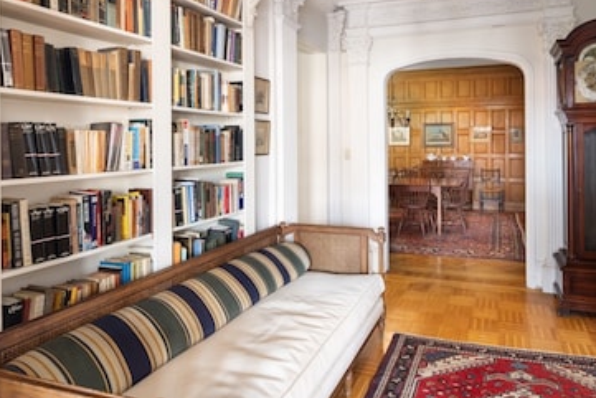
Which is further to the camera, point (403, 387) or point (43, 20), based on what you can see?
point (403, 387)

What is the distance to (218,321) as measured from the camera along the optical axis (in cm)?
233

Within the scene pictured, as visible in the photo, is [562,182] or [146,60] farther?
[562,182]

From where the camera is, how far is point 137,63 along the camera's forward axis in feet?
7.30

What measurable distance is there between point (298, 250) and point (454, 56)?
8.72 feet

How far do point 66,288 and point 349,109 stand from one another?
3351mm

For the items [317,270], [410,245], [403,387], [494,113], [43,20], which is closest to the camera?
[43,20]

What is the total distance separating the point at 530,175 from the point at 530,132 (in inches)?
17.0

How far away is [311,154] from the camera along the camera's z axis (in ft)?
16.1

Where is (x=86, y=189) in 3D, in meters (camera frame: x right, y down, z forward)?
(-1.02, -0.08, 2.33)

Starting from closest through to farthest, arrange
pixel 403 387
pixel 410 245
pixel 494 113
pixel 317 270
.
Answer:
1. pixel 403 387
2. pixel 317 270
3. pixel 410 245
4. pixel 494 113

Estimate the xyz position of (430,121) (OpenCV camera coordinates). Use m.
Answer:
(3.01, -1.76, 8.86)

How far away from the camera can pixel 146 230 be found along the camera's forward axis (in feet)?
7.82

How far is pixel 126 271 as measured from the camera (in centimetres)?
232

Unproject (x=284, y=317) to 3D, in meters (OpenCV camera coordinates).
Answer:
(-0.04, 0.61, 2.37)

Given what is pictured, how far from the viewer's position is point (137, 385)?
6.17ft

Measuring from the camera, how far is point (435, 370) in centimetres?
266

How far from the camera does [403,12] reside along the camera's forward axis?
4.21 meters

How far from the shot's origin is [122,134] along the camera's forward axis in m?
2.20

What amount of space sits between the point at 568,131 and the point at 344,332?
257 cm

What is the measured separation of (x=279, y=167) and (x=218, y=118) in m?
0.62

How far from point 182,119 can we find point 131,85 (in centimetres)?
47

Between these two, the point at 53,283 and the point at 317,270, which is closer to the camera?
the point at 53,283
